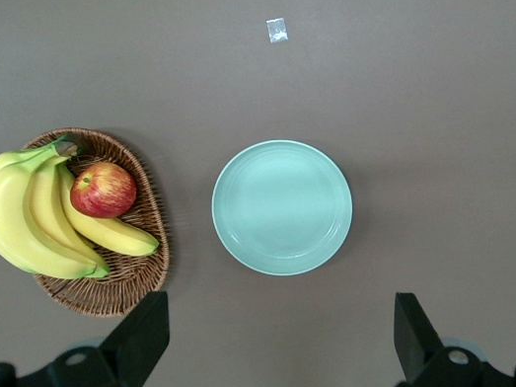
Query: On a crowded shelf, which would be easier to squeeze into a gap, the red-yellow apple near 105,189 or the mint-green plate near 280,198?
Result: the red-yellow apple
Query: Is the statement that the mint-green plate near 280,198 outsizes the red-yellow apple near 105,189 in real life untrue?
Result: no
